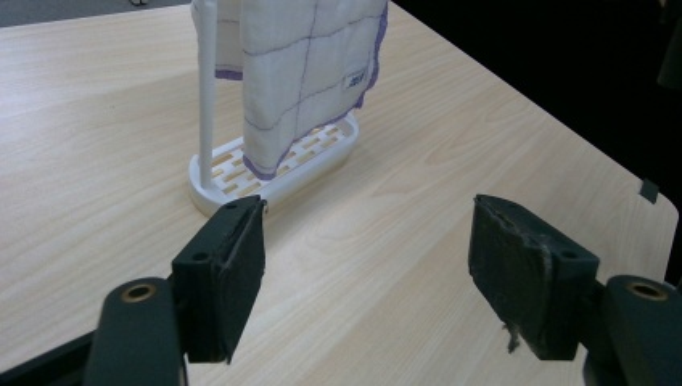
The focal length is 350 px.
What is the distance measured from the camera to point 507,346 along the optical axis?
0.869ft

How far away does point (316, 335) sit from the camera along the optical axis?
233 millimetres

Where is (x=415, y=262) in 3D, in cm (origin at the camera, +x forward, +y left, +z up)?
(29.0, -6.2, -5.8)

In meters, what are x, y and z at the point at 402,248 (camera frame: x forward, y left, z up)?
(0.295, -0.052, -0.047)

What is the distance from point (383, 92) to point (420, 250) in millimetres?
215

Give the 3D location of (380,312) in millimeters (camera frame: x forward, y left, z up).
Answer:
(255, -29, -87)

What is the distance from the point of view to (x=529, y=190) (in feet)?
1.288

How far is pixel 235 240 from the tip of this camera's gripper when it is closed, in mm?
49

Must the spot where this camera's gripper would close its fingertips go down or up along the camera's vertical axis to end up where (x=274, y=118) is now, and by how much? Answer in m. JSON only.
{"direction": "up", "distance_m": 0.051}

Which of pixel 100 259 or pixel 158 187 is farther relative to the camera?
pixel 158 187

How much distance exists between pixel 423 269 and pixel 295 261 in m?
0.107

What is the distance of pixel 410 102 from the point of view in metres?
0.432

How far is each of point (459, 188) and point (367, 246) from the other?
134 mm

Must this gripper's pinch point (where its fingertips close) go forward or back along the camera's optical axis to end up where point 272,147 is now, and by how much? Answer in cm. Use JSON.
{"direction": "forward", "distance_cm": 10.3}

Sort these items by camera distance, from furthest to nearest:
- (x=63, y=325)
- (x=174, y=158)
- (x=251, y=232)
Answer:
(x=174, y=158)
(x=63, y=325)
(x=251, y=232)

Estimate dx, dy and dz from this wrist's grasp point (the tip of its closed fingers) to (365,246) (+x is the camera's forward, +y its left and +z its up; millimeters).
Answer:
(172, -11, -36)

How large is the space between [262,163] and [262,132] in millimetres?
25

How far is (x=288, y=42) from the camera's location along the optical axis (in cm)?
17.8

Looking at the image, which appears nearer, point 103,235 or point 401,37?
point 103,235

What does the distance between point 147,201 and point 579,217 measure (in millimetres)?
431

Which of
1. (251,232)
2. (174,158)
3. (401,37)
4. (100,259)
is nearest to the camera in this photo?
(251,232)

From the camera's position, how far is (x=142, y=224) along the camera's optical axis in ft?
0.802

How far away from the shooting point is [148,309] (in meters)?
0.060

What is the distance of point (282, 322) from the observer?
23.2 cm

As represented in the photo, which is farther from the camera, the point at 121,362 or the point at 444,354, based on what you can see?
the point at 444,354

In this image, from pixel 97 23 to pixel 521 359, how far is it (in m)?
0.504

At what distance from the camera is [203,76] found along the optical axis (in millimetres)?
170
